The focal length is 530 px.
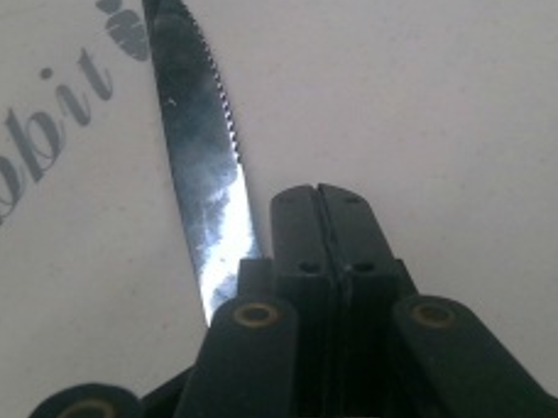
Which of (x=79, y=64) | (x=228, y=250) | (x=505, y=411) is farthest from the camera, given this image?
(x=79, y=64)

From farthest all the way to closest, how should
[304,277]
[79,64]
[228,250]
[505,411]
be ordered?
[79,64] > [228,250] > [304,277] > [505,411]

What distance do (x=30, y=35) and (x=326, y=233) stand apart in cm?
8.9

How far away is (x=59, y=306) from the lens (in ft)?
0.365

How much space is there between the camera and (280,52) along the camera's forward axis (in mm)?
124

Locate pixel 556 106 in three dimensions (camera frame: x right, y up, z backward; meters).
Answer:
(0.063, 0.023, -0.122)

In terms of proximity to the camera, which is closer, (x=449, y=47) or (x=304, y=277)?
(x=304, y=277)

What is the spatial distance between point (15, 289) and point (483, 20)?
4.83 inches

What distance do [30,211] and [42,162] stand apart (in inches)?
0.45

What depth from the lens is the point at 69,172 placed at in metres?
0.118

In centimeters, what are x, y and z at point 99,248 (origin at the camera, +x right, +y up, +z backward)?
(-3.9, -0.9, -11.4)

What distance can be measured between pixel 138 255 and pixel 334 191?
44 millimetres

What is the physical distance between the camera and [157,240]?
0.115 meters

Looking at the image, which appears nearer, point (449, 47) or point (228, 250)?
point (228, 250)

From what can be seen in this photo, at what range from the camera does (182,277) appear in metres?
0.113

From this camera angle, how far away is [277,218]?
90 millimetres

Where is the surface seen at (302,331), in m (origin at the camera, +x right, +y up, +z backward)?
(0.003, -0.017, -0.076)

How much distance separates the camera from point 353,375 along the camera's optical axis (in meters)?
0.077

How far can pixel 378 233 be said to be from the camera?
85mm

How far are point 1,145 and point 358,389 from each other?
95mm

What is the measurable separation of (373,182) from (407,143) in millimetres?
12

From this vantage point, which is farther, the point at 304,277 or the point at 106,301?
the point at 106,301

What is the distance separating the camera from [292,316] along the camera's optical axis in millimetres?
69
